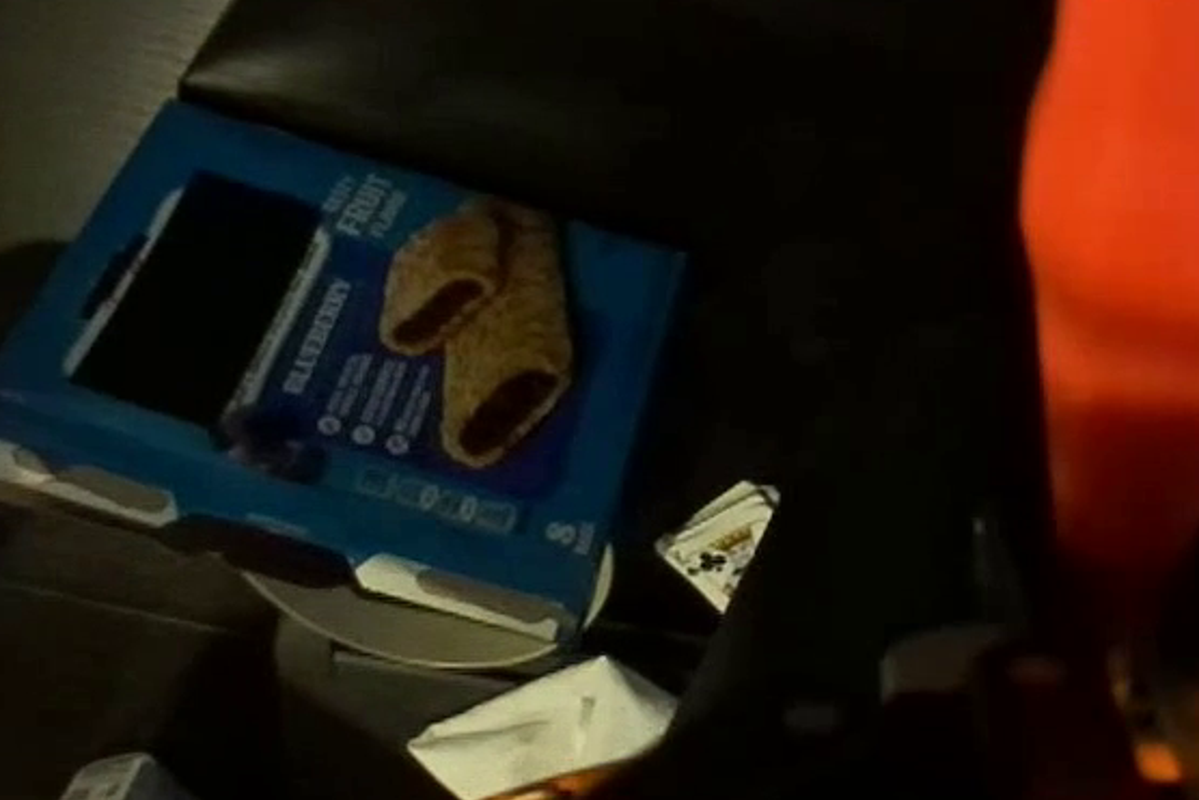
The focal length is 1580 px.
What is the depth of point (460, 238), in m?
0.595
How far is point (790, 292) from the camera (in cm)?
62.4
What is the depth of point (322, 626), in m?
0.740
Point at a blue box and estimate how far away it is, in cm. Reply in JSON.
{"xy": [363, 359], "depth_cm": 55.8}
